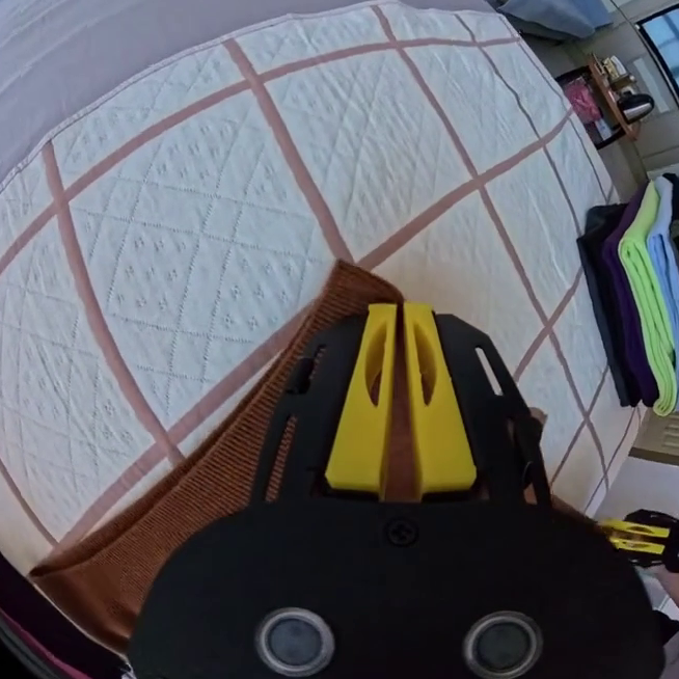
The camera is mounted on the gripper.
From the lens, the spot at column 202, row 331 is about 19.4 centimetres away.
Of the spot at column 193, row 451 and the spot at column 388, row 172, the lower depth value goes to the spot at column 193, row 451.
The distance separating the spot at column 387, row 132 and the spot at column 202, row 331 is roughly 23.6 centimetres.
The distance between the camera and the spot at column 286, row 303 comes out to 21.1 centimetres.
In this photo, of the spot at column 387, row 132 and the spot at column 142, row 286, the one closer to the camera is the spot at column 142, row 286.
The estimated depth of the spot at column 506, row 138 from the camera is 27.5 centimetres.
